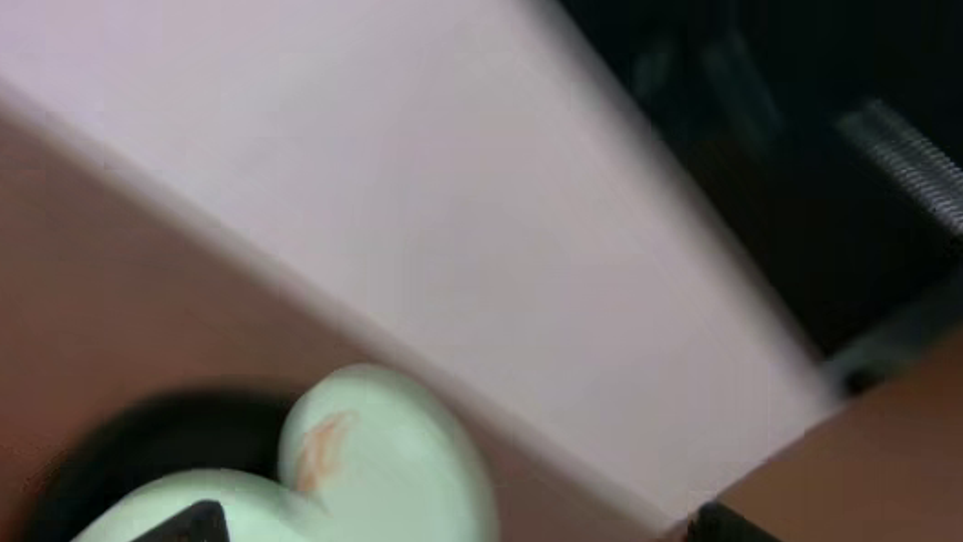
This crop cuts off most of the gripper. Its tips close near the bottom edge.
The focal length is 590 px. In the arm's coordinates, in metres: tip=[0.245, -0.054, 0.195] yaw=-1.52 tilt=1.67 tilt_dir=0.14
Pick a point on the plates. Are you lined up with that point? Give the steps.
Plates: pixel (391, 479)
Where the gripper would land if it went straight down: below the picture
Gap right in the picture: about 0.111 m
Gap up in the picture: about 0.339 m
Picture right, in the arm's axes = (cos(yaw), sin(yaw)) = (cos(-1.52), sin(-1.52)) = (0.051, -0.999)
Picture up, in the arm's axes = (-sin(yaw), cos(yaw)) = (0.999, 0.051)
Move = gap right * picture right + gap up * picture up = 0.111 * (0.051, -0.999) + 0.339 * (0.999, 0.051) = (0.344, -0.094) m
New position = tip + move = (0.245, -0.054) + (0.344, -0.094) = (0.589, -0.148) m
Distance to move = sqrt(0.344^2 + (-0.094)^2) = 0.357 m
Lined up (within 0.02 m)? 0.357 >= 0.02, so no
